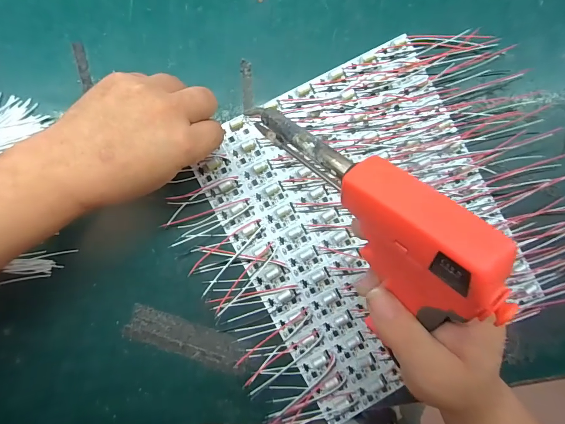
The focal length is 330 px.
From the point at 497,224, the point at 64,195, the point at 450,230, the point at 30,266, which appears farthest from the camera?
the point at 497,224

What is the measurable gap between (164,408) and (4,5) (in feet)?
1.242

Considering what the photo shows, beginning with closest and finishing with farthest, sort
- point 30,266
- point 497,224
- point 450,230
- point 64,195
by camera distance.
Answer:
1. point 450,230
2. point 64,195
3. point 30,266
4. point 497,224

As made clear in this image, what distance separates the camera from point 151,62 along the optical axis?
0.294 metres

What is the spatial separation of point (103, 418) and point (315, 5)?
41.9 cm

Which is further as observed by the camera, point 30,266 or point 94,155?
point 30,266

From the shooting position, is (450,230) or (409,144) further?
(409,144)

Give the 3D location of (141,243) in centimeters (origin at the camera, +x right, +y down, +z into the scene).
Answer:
(-12.5, 2.8, 29.0)

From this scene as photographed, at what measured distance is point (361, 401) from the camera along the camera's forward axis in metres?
0.311

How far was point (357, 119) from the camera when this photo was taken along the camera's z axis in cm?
31.4

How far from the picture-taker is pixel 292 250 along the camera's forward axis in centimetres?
30.7

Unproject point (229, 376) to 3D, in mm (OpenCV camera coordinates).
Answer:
(-48, 146, 296)

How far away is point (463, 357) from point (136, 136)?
0.237m

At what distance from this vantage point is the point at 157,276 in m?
0.291

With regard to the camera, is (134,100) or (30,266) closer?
(134,100)

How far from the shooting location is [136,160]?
0.690 feet

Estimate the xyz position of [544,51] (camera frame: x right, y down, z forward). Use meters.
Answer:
(0.265, -0.163, 0.343)

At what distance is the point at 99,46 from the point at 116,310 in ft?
0.768

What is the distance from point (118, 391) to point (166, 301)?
86mm

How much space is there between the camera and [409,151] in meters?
0.319

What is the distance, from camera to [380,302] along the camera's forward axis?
0.201 meters

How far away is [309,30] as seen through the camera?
31.4 centimetres

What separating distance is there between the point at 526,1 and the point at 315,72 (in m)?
0.237
